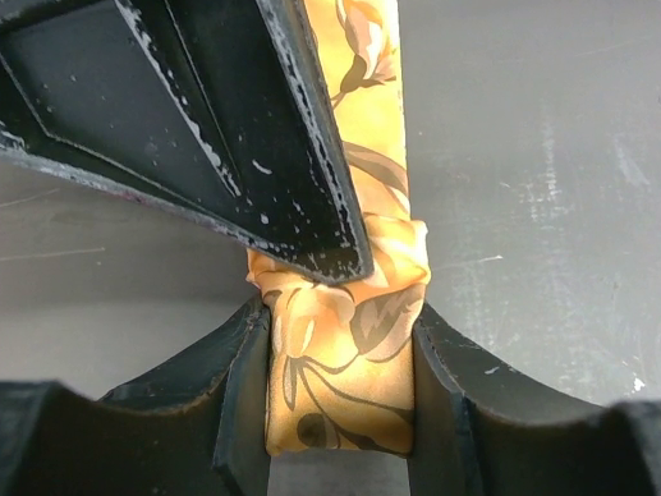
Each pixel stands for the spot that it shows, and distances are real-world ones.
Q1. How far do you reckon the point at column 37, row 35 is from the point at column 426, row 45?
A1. 120 millimetres

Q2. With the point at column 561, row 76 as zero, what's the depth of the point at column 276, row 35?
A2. -79 millimetres

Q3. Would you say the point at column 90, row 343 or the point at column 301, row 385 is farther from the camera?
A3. the point at column 90, row 343

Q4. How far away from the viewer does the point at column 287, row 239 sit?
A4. 108 millimetres

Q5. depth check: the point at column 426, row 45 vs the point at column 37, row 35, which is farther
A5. the point at column 426, row 45

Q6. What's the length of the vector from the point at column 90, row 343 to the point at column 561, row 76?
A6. 173 millimetres

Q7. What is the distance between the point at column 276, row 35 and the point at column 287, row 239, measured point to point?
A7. 43 millimetres

